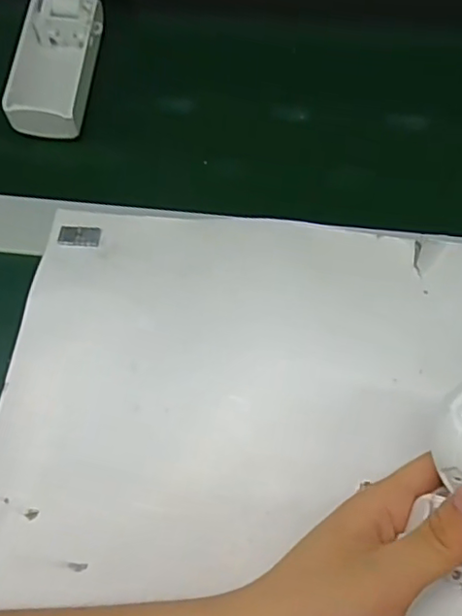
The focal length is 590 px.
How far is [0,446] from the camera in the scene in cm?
31.8

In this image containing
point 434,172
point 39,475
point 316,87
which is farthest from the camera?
point 316,87

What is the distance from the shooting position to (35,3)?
0.430 m

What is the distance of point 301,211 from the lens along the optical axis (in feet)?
1.270

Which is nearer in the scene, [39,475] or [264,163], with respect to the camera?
[39,475]

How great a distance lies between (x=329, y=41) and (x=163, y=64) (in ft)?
0.447

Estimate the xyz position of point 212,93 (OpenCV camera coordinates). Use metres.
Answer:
(-0.012, -0.144, 0.424)

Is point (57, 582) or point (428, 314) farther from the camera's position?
point (428, 314)

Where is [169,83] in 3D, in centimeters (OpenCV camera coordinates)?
(-4.2, -15.3, 43.3)

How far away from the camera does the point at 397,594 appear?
0.678ft

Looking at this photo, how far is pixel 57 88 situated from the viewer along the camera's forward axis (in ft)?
1.339

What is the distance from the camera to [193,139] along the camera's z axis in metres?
0.403

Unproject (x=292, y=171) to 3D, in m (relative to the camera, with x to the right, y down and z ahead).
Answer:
(0.041, -0.087, 0.395)

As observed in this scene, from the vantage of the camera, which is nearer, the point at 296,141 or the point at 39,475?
the point at 39,475

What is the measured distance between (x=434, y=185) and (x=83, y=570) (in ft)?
1.021

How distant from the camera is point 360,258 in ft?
1.125

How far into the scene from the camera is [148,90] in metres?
0.422

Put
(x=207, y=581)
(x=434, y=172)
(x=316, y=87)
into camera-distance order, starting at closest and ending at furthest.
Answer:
(x=207, y=581) < (x=434, y=172) < (x=316, y=87)

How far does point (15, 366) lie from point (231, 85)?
24.3 cm

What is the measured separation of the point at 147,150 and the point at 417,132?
0.587 feet

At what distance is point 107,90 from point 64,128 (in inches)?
1.81

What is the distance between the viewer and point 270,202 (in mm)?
391

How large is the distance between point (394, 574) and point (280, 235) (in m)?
0.205
